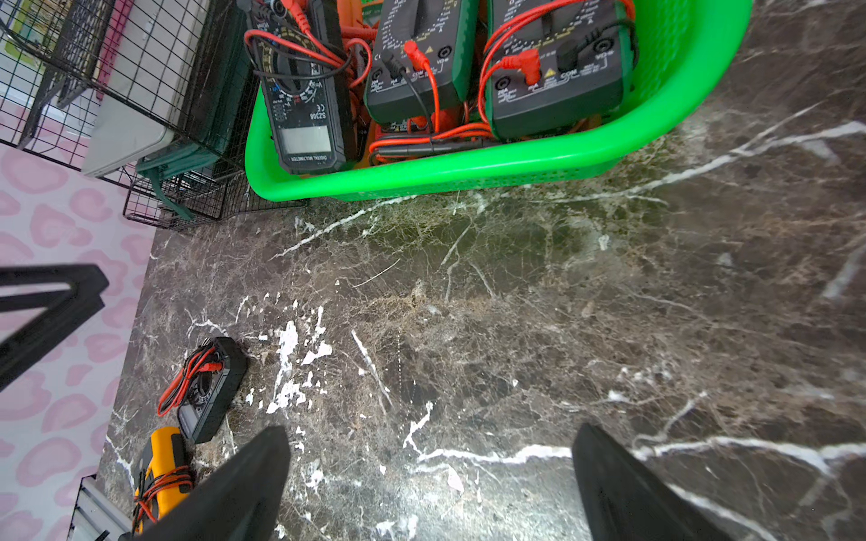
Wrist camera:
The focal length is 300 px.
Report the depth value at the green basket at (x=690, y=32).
roughly 14.7 centimeters
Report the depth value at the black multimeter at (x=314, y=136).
roughly 24.0 centimeters
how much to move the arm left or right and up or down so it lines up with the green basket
12.5 centimeters right and 11.9 centimeters up
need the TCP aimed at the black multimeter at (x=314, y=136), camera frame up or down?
up
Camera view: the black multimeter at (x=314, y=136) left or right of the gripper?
left
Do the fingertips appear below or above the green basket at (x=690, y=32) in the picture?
below
